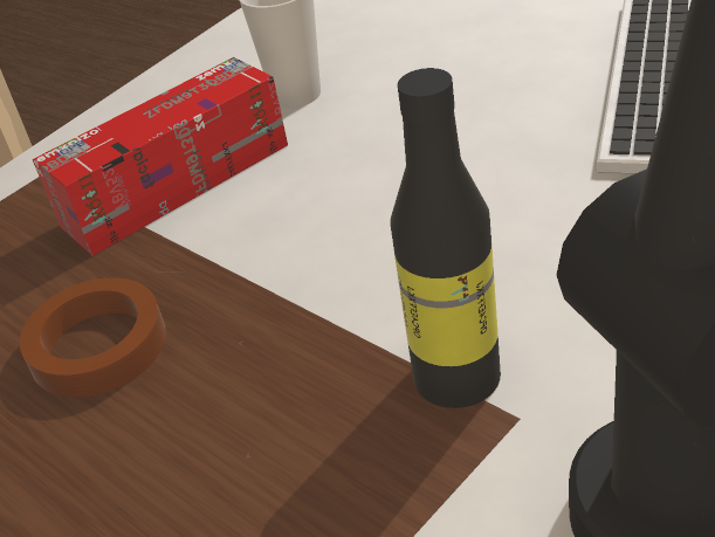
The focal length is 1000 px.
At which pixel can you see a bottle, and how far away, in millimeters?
[444,252], 583 millimeters

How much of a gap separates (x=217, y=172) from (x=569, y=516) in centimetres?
47.0

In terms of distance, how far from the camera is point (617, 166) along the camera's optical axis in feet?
2.749

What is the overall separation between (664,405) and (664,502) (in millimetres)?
74

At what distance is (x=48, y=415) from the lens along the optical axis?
716 mm

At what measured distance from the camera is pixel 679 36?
3.176 ft

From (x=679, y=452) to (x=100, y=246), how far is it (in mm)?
538

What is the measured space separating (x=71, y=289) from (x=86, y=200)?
0.085m

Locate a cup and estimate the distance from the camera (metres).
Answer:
[284,35], 0.946 metres

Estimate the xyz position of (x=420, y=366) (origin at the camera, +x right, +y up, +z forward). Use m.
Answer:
(0.042, -0.065, 0.659)

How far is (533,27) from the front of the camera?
106.0 centimetres

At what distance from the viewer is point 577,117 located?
0.917 m

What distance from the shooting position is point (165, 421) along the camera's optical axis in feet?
2.283

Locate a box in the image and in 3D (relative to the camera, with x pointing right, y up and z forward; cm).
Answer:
(162, 153), at (-16.9, 9.9, 85.9)

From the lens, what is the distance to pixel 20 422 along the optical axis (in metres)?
0.715

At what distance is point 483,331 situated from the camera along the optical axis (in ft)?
2.081

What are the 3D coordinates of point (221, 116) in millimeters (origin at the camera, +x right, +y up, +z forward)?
(-121, 135, 884)
